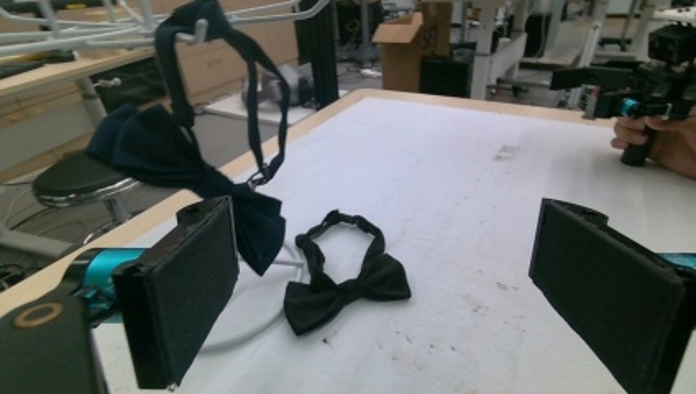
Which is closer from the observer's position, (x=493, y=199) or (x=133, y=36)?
(x=133, y=36)

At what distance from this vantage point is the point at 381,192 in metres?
0.413

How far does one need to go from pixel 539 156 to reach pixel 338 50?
346.5 cm

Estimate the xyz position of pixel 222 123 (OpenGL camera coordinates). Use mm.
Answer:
(-854, 494, -2415)

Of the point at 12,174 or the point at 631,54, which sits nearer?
the point at 12,174

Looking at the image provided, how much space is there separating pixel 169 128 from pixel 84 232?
167.5cm

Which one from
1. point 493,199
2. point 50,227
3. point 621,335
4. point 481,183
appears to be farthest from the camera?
point 50,227

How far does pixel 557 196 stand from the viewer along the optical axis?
0.381 m

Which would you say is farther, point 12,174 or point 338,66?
point 338,66

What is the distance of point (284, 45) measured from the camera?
3241 mm

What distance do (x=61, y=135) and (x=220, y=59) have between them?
1458 mm

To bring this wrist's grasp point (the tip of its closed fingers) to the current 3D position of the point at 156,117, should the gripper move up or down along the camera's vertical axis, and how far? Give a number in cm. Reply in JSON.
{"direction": "up", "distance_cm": 4.7}

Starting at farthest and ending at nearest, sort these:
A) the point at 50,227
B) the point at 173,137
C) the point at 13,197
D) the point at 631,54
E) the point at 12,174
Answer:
the point at 631,54 → the point at 12,174 → the point at 13,197 → the point at 50,227 → the point at 173,137

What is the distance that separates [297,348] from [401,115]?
17.62 inches

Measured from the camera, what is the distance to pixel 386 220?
36.7cm

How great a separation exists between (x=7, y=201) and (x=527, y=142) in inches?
91.32

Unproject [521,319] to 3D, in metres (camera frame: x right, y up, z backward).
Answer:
(0.126, -0.089, -0.258)

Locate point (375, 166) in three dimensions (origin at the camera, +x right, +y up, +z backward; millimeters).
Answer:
(35, 39, -466)

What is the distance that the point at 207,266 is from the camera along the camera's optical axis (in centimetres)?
7.2

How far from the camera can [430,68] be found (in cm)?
211.3

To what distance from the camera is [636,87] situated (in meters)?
0.375

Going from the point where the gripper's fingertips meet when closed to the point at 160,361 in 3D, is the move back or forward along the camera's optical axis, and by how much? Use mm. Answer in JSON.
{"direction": "back", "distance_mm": 57}

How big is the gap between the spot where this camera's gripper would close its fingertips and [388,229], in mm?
246

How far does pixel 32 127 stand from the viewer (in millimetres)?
1449

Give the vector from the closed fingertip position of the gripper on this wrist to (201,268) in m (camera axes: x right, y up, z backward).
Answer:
(-0.038, -0.006, 0.045)

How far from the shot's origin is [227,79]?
2850mm

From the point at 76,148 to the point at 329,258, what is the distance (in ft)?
7.581
